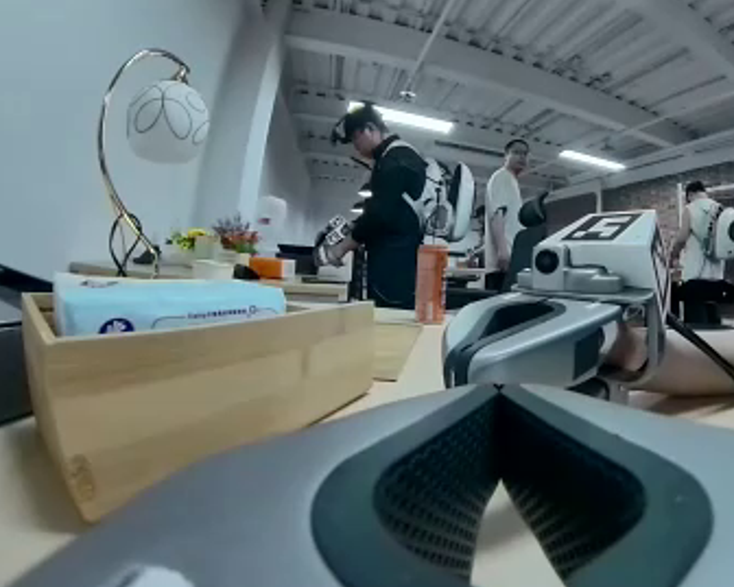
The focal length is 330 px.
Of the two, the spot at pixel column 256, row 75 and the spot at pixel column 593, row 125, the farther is the spot at pixel column 593, row 125.
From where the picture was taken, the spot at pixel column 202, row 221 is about 8 ft away.
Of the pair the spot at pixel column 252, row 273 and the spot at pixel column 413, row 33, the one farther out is the spot at pixel column 413, row 33.
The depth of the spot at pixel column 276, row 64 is 8 ft.
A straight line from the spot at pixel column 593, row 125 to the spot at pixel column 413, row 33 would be 8 ft long.
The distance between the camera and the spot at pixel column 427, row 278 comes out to 2 ft.
